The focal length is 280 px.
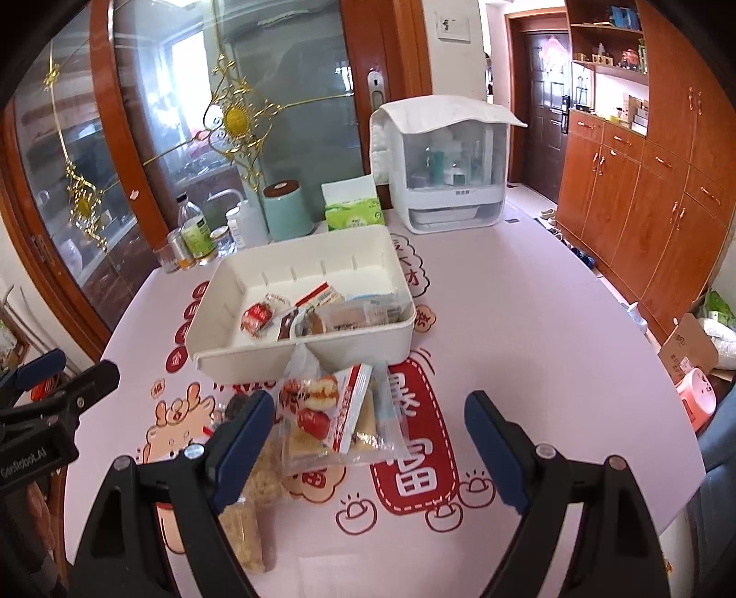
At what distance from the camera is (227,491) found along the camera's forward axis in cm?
6.4

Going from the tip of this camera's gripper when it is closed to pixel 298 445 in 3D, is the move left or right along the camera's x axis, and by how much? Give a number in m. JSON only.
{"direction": "left", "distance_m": 0.080}

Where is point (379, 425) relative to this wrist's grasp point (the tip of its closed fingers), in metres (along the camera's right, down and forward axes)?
(0.011, 0.084, 0.165)

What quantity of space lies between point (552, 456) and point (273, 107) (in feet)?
2.47

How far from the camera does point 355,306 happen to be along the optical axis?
1.055 ft

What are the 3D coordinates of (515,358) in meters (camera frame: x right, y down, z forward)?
(0.206, 0.058, 0.354)

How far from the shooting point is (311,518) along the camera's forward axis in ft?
0.79

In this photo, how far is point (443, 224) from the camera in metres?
0.59

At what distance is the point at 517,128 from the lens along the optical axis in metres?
2.22

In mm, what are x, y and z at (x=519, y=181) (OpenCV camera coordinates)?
(1738, -1564, 2650)

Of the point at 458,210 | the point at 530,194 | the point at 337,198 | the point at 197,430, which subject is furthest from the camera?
the point at 530,194

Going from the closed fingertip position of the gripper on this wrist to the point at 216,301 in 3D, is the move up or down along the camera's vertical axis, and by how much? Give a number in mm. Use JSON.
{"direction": "up", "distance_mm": 63}

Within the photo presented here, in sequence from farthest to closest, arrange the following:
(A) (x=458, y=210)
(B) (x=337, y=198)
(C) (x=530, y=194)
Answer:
1. (C) (x=530, y=194)
2. (B) (x=337, y=198)
3. (A) (x=458, y=210)

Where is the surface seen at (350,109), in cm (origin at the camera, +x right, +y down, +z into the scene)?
(-4.4, -50.3, 54.9)

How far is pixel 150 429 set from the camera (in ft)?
1.06

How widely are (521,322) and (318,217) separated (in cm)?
58.4

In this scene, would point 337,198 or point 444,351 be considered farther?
point 337,198

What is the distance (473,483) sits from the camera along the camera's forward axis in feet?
0.82

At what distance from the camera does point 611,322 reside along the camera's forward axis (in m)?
0.36

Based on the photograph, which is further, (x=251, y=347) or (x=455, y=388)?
(x=455, y=388)

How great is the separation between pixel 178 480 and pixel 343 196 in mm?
647

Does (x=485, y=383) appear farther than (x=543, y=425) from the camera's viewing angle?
Yes

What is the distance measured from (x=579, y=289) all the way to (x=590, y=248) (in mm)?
1702

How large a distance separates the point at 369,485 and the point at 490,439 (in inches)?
9.14

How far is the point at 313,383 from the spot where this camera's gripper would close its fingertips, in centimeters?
16.1

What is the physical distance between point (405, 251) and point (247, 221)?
379 mm

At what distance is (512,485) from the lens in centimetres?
6.5
